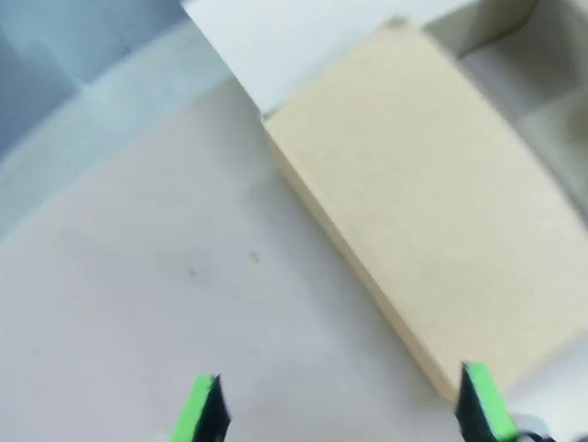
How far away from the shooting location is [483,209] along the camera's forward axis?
0.790ft

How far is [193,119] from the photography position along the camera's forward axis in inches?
17.10

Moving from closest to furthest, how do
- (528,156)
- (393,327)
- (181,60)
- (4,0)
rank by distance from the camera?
1. (528,156)
2. (393,327)
3. (181,60)
4. (4,0)

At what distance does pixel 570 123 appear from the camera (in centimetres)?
38.7

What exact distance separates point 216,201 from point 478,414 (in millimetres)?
330

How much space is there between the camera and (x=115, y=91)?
1.549 m

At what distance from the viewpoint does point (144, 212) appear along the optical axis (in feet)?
1.334

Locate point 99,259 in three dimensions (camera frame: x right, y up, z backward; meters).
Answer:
(-0.193, -0.036, -0.396)

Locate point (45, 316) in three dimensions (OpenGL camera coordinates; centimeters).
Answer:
(-25.7, -9.3, -38.3)

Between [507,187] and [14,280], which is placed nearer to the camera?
[507,187]

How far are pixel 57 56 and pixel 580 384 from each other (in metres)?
2.087

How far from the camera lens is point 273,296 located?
0.369 meters

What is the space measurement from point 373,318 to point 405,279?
0.110 metres

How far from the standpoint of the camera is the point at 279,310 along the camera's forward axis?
1.196ft

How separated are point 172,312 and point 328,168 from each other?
19.9 cm

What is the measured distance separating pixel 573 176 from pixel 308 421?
0.348m

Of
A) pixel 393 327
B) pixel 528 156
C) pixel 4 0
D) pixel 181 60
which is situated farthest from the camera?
pixel 4 0

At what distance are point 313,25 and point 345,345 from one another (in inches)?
10.49

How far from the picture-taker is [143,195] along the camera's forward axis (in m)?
0.413

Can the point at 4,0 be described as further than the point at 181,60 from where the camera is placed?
Yes

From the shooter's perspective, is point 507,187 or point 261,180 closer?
point 507,187

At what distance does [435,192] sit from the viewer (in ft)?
0.830

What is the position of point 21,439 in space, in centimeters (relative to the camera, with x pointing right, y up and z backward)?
(-28.8, -22.1, -34.3)
